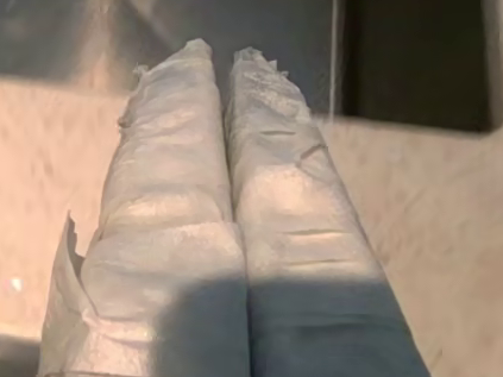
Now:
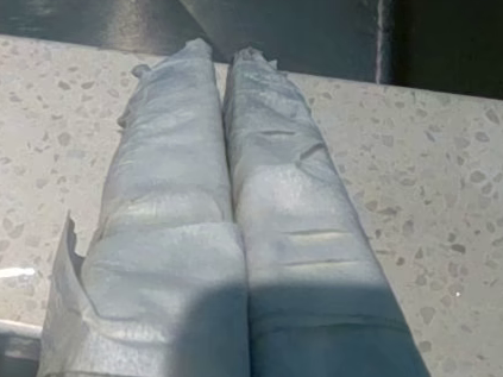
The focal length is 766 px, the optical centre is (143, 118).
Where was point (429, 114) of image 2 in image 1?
[360, 143]
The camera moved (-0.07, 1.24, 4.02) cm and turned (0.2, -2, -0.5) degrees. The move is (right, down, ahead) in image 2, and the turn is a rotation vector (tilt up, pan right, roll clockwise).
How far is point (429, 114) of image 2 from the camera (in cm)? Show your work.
In image 1: (360, 143)
Lens distortion: small
Without the rotation = (360, 143) rotated by (-0.2, 2, 0.5) degrees = (389, 148)
Parallax in x = 389 - 429 = -40 px
Pixels from centre = 389 - 143 = 246 px
Depth = (focal length × move right - pixels from centre × move ahead) / parallax = (766 × (-0.07) - 246 × 4.02) / (-40) = (-53.62 - 988.92) / (-40) = -1042.54 / (-40) = 26.1 cm
